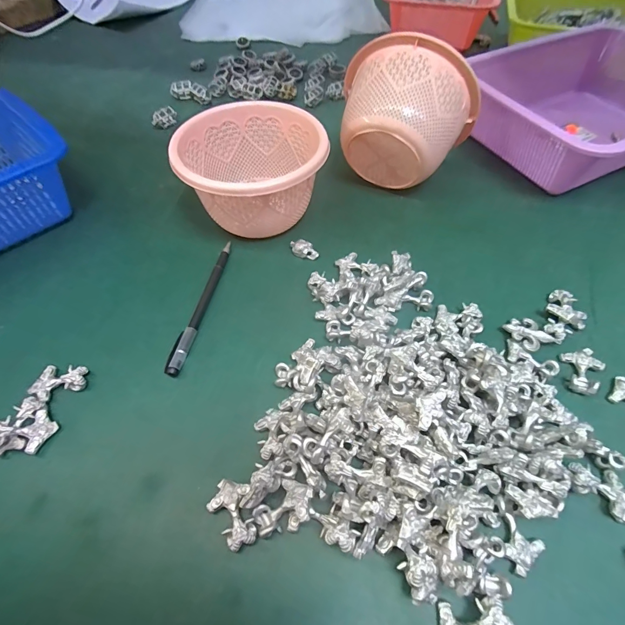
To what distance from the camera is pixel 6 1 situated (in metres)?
0.687

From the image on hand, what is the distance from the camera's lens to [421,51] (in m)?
0.345

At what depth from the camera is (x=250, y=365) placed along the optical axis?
307mm

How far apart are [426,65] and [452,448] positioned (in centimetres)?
34.0

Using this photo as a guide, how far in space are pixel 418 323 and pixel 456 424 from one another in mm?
101

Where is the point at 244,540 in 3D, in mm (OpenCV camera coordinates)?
(-42, 142, 225)

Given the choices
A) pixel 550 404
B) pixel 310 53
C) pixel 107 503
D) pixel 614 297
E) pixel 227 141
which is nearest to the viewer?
pixel 107 503

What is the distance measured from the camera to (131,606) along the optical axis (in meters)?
0.213

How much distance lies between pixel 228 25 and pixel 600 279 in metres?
0.777

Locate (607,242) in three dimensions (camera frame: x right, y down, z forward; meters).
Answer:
(0.310, -0.073, 0.381)

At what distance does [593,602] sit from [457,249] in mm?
289

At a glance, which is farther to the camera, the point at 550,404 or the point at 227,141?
the point at 227,141

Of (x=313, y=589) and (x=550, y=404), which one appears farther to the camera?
(x=550, y=404)

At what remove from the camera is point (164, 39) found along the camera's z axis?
668mm

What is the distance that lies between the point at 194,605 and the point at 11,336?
0.268 m

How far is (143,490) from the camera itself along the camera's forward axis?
0.823ft

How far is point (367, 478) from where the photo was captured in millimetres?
232

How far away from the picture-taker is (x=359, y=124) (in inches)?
14.59

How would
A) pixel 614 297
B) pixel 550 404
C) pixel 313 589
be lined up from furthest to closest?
pixel 614 297 > pixel 550 404 > pixel 313 589

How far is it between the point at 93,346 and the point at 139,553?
0.173 metres

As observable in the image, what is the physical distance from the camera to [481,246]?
37.8 cm

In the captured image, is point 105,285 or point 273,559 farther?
point 105,285

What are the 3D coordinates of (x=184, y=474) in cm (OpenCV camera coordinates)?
(-9.1, 11.5, 25.7)
